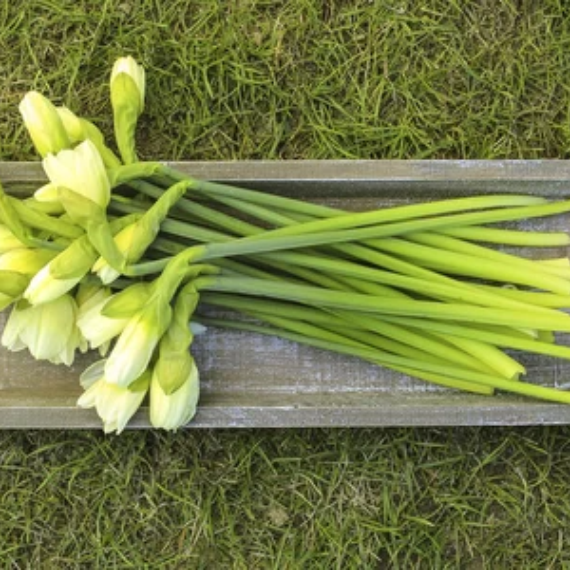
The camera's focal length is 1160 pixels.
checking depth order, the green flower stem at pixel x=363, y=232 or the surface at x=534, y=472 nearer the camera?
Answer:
The green flower stem at pixel x=363, y=232.
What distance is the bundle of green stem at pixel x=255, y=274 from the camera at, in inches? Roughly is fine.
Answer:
27in.
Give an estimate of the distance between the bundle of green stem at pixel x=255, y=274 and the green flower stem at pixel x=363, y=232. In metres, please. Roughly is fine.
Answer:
0.07m.
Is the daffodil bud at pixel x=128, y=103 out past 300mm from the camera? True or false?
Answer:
True.
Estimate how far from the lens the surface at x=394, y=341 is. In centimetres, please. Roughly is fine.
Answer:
69cm.
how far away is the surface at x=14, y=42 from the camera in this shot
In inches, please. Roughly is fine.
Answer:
31in.
